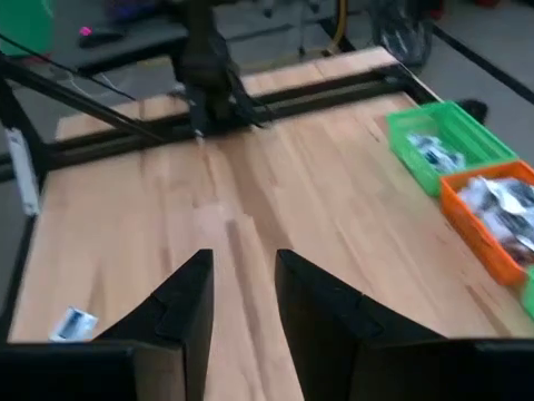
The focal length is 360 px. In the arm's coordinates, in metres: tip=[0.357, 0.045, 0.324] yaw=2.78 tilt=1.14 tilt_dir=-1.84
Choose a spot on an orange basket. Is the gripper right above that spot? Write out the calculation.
Orange basket: at (505, 271)
Spot straight below the gripper: below the picture
Offset right in the picture ≈ 0.263 m
Offset up in the picture ≈ 0.162 m
Picture right, in the arm's axes = (cos(yaw), sin(yaw)) = (cos(2.78), sin(2.78)) = (-0.935, 0.354)
Picture up, in the arm's axes = (-sin(yaw), cos(yaw)) = (-0.354, -0.935)
Move = offset right × picture right + offset up × picture up = 0.263 × (-0.935, 0.354) + 0.162 × (-0.354, -0.935) = (-0.303, -0.058) m
New position = tip + move = (0.357, 0.045) + (-0.303, -0.058) = (0.054, -0.013) m
Distance to move = √((-0.303)² + (-0.058)²) = 0.309 m
Lined up (within 0.02 m)? 0.309 ≥ 0.02, so no
